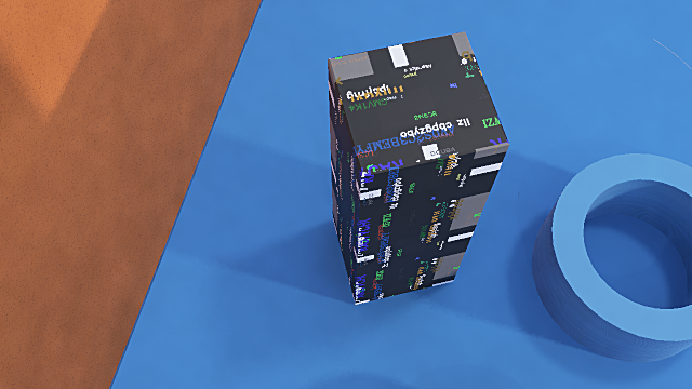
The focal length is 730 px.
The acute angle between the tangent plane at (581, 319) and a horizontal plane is 90°.
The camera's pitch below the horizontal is 64°.
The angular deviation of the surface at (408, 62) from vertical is 90°.
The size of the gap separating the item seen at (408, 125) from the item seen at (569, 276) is 5 centimetres.
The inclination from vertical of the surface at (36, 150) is 0°.
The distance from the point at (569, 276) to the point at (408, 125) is 15 centimetres.
